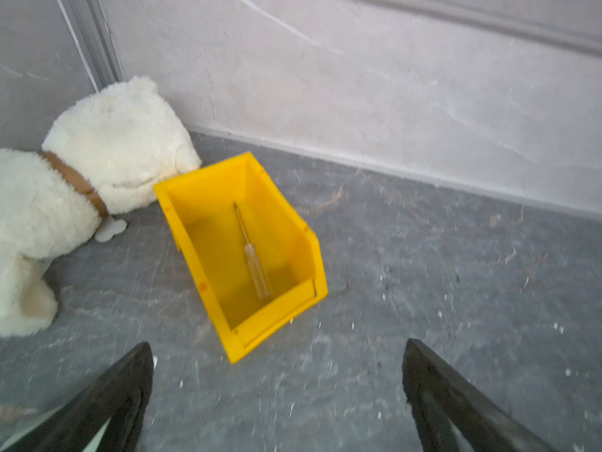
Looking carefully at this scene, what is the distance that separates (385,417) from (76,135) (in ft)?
1.36

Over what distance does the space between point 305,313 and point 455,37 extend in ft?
1.24

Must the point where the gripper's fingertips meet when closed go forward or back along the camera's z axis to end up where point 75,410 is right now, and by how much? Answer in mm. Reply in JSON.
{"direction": "back", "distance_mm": 33}

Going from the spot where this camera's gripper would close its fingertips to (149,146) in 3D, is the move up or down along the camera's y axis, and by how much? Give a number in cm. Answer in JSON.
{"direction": "up", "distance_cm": 12.9}

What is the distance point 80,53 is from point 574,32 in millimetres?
649

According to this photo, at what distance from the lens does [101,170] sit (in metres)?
0.24

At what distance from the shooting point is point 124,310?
25.9cm

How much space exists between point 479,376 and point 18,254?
488mm

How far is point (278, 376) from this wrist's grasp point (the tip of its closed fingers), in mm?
193

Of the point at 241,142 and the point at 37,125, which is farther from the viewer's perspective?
the point at 241,142

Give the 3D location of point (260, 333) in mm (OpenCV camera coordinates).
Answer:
(-40, 97, 248)

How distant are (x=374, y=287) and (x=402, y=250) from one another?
0.262 feet

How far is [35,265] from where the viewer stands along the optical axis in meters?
0.22

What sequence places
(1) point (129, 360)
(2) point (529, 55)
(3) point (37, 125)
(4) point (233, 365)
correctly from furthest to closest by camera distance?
(2) point (529, 55), (3) point (37, 125), (4) point (233, 365), (1) point (129, 360)

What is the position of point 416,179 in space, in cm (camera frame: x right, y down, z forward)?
(21.2, -8.2, 48.7)

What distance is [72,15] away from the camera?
0.969 feet

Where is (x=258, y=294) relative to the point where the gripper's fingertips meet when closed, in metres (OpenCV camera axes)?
(-0.042, 0.027, 0.198)

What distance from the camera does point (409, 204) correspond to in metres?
0.44

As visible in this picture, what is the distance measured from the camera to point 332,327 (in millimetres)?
301

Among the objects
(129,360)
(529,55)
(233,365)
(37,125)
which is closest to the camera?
(129,360)

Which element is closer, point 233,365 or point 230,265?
point 233,365

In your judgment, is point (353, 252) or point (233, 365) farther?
point (353, 252)

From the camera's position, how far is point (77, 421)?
6.0 cm

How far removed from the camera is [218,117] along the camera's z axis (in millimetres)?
432

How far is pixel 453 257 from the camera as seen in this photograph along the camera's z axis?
1.305ft

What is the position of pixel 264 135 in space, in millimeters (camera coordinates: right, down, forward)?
(-69, -157, 455)

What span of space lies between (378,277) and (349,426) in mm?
161
